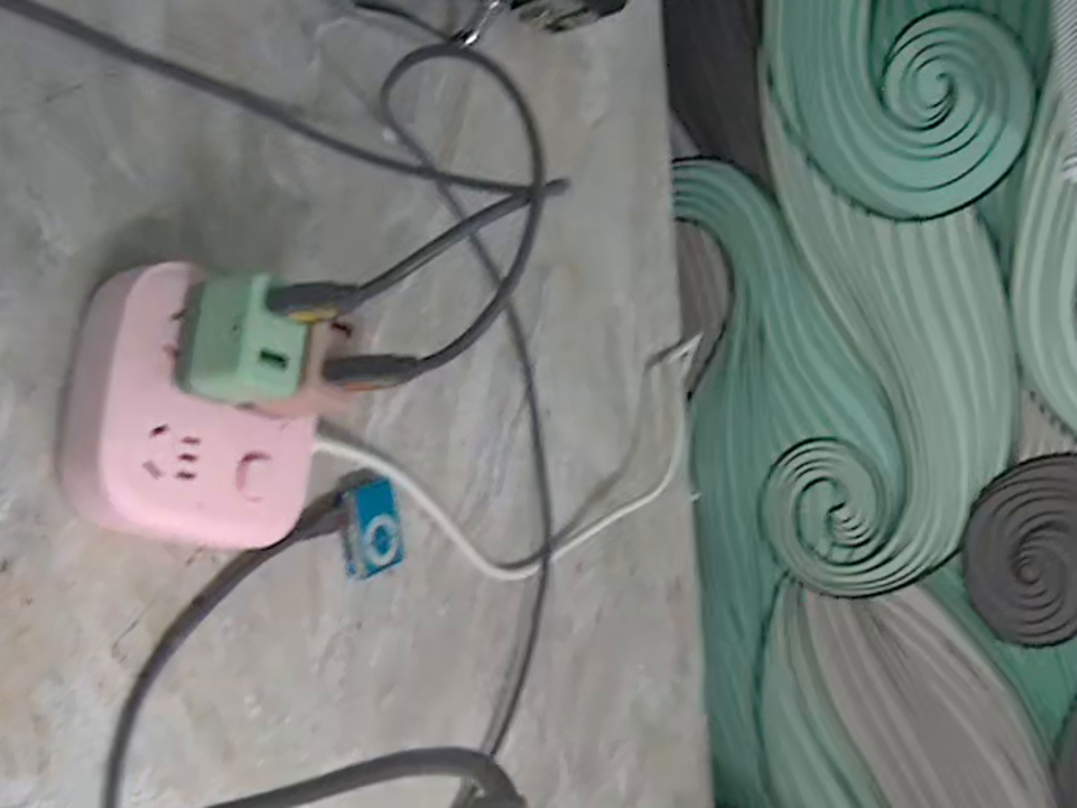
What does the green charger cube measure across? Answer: 46 mm
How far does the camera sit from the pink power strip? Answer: 397 mm
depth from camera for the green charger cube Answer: 371 mm
